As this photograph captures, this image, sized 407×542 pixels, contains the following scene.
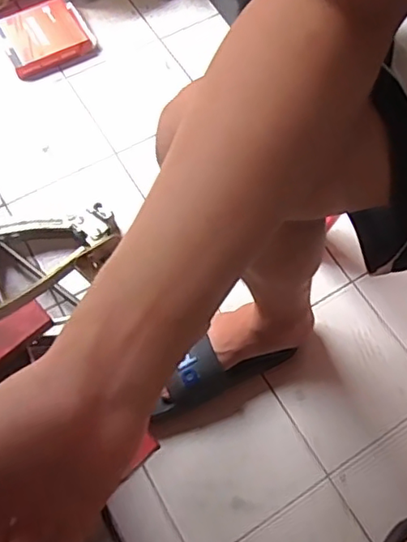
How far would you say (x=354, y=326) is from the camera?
84.6cm

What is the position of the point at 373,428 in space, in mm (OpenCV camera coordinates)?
(230, 212, 788)

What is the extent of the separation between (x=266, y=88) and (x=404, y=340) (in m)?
0.64

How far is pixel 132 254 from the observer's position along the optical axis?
0.28 meters

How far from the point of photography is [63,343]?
25.9cm

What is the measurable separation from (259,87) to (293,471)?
0.60 m

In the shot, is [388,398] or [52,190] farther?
[52,190]

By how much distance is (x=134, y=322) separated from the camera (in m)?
0.27

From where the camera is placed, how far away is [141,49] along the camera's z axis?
1.04m

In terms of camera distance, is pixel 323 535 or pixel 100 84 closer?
pixel 323 535

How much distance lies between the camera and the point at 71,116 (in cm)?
98.7

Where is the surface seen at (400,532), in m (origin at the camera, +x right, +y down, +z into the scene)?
(0.242, 0.320, 0.728)

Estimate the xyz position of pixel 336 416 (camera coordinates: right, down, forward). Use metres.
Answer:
(0.182, 0.196, 0.795)

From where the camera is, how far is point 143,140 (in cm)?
96.1

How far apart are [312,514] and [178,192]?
1.939 feet

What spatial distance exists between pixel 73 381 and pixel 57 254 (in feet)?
2.11

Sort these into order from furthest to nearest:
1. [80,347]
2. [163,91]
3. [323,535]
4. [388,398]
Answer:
1. [163,91]
2. [388,398]
3. [323,535]
4. [80,347]

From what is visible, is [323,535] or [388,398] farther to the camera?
[388,398]

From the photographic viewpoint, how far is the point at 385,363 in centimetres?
82.8

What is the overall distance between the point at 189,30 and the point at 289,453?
0.77 meters

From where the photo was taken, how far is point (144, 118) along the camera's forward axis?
0.98m

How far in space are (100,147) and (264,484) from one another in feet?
1.90

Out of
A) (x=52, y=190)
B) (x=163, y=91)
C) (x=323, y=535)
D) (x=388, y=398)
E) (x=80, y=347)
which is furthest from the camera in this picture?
(x=163, y=91)
